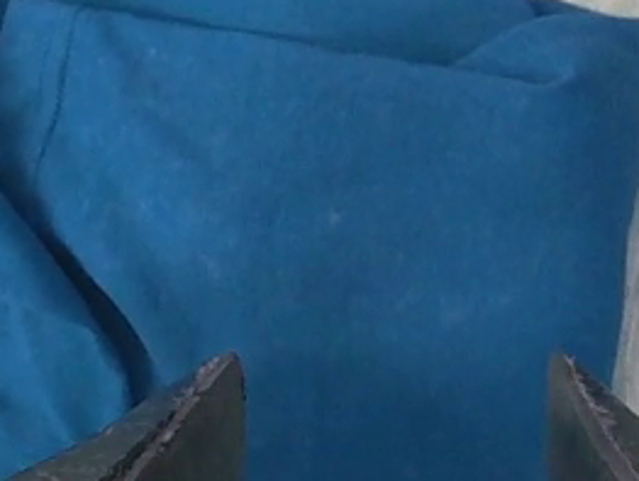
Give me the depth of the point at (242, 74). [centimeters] 24.0 cm
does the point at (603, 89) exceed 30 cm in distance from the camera no
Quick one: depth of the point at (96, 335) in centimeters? 26.1 cm
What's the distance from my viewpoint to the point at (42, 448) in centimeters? 28.1 cm
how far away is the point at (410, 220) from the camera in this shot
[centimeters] 22.0 cm
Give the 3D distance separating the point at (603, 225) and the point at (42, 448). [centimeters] 17.2 cm
